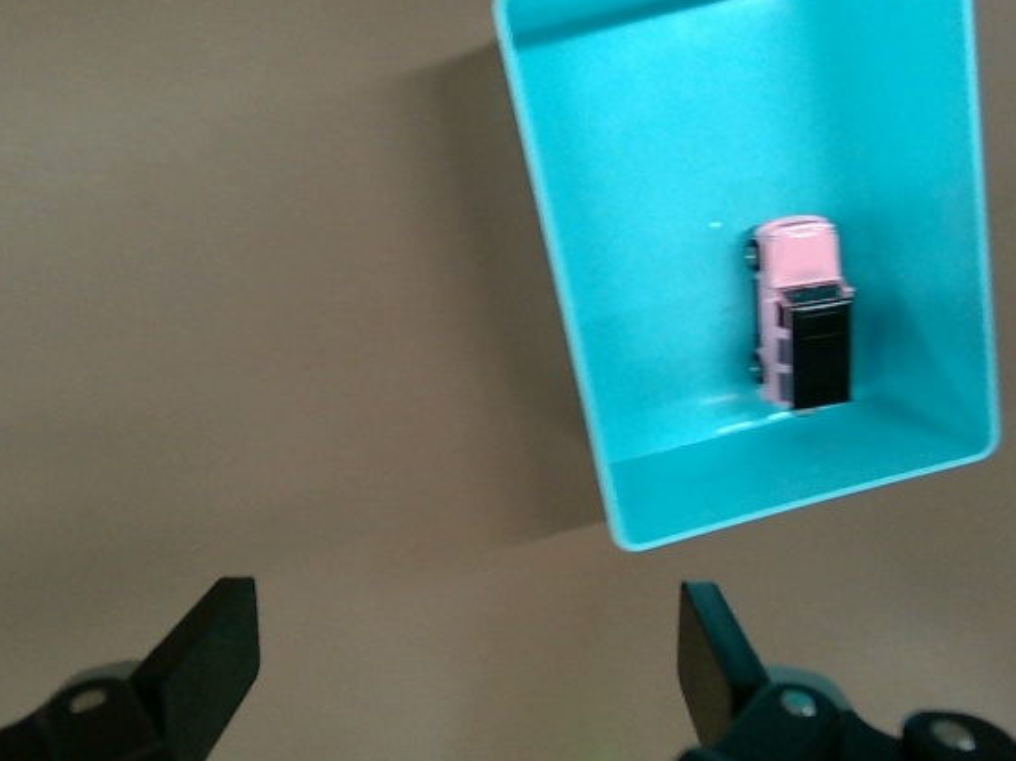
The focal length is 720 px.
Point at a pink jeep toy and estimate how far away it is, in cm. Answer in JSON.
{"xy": [801, 362], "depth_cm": 47.2}
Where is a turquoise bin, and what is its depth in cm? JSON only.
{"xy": [714, 84], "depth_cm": 46.4}
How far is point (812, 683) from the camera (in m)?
0.59
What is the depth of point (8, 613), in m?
0.51
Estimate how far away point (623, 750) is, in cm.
59.0
